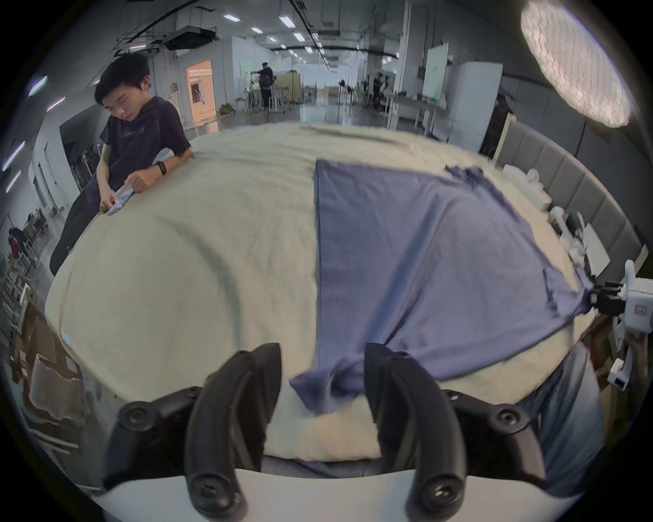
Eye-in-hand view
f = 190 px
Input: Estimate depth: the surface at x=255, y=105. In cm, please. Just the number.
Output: 432.4
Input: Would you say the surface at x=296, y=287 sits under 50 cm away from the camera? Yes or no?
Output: Yes.
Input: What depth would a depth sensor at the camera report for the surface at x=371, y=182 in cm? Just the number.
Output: 38.3
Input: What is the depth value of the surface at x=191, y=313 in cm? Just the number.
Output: 18.2
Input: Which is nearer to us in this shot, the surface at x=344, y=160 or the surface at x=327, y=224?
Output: surface at x=327, y=224
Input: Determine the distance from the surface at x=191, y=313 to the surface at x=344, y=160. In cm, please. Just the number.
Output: 46.9
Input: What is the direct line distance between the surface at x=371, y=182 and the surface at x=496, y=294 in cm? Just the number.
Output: 31.9
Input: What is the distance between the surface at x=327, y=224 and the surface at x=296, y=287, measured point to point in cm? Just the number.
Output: 11.6
